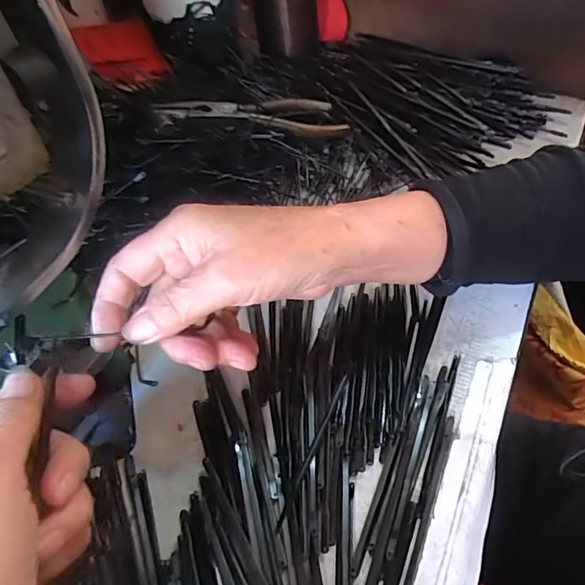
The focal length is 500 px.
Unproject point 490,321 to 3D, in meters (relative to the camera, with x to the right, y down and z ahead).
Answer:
(0.131, 0.019, 0.313)

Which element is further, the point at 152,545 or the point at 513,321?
the point at 513,321

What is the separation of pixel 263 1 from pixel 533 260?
39.1 cm

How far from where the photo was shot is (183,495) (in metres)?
0.265

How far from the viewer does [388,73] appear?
487 millimetres

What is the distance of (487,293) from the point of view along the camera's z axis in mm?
324

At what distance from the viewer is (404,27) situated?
54.5 cm

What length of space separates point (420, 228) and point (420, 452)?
119mm

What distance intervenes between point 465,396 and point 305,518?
0.111 m

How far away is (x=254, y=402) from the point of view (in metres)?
0.295

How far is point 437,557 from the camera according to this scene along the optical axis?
22.3cm

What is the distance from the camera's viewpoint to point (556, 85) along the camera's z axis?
1.654ft

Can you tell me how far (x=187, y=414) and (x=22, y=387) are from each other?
0.090 metres

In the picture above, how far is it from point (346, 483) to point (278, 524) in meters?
0.039

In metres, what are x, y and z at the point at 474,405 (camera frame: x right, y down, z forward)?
(0.105, 0.065, 0.274)

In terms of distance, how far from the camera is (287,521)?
0.245m

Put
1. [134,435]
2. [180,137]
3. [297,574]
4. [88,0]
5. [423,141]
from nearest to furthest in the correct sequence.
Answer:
[297,574] < [134,435] < [180,137] < [423,141] < [88,0]

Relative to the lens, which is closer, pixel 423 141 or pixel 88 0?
pixel 423 141

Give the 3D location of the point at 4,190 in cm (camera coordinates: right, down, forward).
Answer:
(-10.0, -3.6, 19.7)

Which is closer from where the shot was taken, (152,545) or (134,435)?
(152,545)

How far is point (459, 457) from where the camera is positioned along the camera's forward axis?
0.833 ft

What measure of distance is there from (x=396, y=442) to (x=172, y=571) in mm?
121

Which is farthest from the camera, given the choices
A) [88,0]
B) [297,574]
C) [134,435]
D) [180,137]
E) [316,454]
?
[88,0]
